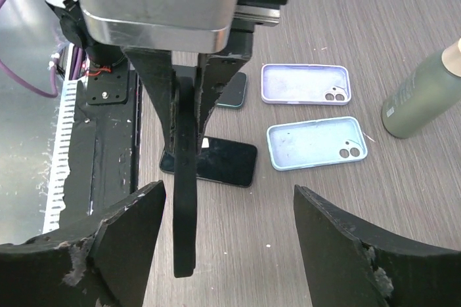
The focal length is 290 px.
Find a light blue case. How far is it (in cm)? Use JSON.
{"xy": [314, 143], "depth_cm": 45.7}
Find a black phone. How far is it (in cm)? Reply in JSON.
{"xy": [226, 159], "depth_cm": 44.6}
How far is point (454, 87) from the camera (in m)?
0.344
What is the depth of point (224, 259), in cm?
40.2
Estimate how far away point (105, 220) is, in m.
0.092
